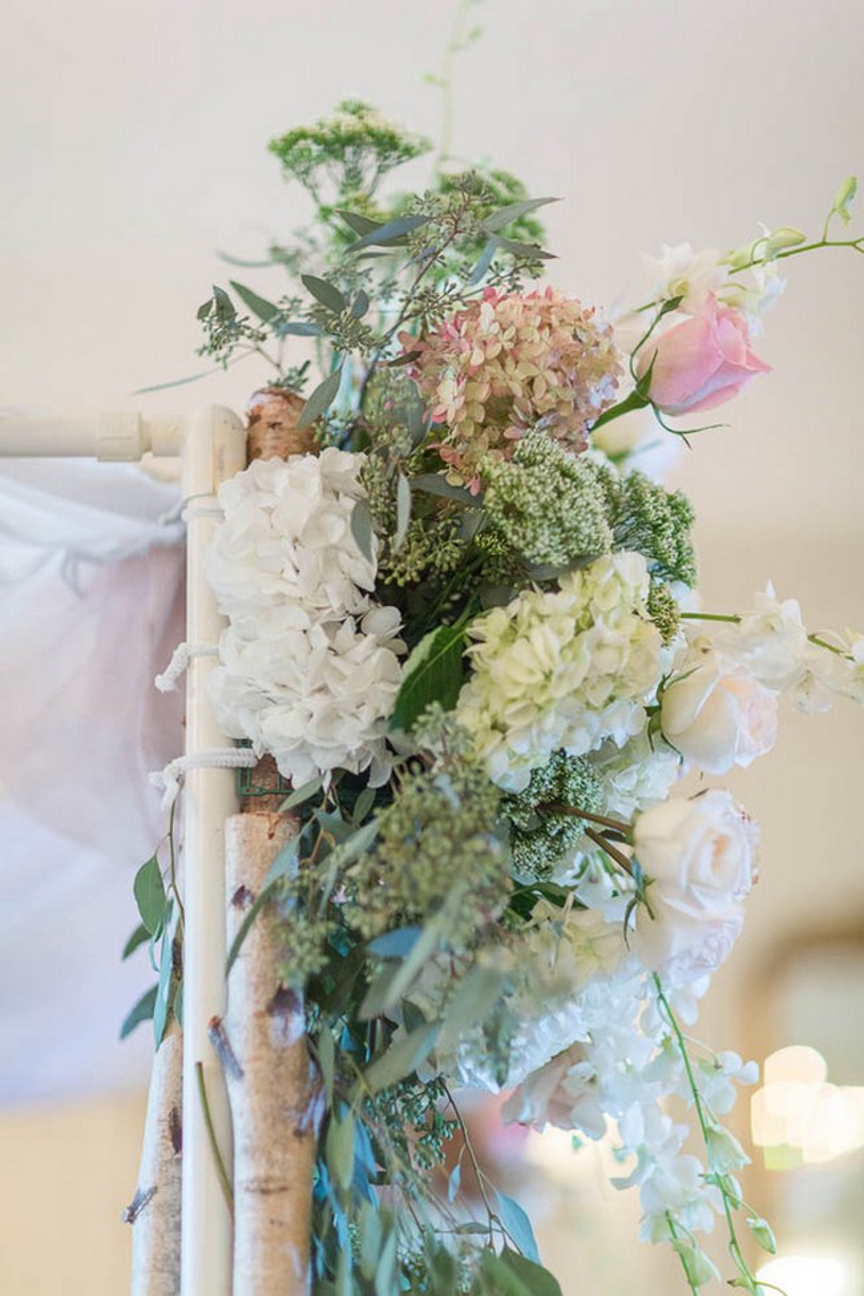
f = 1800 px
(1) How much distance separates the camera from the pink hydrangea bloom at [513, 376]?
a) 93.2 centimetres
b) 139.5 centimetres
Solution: a) 93.2 centimetres
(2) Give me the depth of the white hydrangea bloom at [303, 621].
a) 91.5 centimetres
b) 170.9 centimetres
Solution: a) 91.5 centimetres
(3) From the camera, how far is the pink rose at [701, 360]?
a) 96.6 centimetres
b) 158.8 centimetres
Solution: a) 96.6 centimetres
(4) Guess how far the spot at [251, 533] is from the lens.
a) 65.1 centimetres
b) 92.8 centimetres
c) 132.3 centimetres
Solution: b) 92.8 centimetres
